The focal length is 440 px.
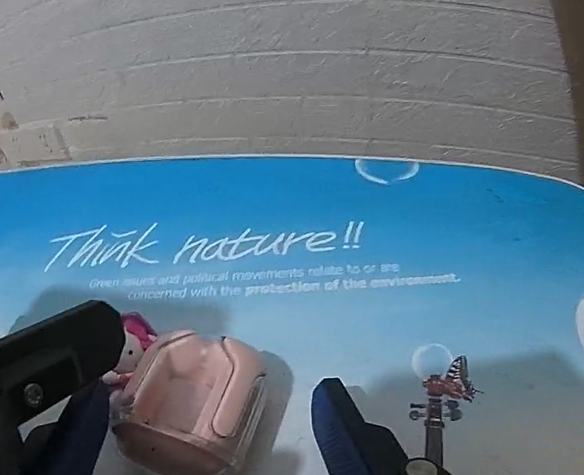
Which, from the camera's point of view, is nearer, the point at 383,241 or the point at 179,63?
the point at 383,241

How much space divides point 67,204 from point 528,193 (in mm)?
255

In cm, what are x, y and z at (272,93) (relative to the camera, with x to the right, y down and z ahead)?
(-2.4, -22.0, 63.7)

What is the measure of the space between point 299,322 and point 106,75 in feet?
2.159

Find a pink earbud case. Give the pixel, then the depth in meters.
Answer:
(197, 409), 0.108 meters

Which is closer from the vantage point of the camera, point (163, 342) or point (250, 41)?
point (163, 342)

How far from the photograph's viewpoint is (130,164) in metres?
0.247

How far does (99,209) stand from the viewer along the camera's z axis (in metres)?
0.216

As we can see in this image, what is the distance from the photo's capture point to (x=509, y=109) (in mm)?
572

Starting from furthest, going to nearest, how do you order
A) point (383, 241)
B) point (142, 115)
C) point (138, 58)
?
point (142, 115) > point (138, 58) > point (383, 241)

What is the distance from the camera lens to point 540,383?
13.0 cm

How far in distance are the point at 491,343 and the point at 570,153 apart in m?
0.615

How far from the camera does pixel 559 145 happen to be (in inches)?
23.07

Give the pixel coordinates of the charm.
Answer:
(133, 345)

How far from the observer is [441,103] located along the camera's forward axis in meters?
0.594

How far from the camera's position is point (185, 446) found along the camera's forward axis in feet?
0.327

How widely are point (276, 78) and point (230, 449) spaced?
59.2cm

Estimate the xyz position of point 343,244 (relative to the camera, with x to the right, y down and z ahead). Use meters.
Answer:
(0.022, 0.003, 0.184)

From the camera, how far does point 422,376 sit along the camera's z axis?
0.137 metres
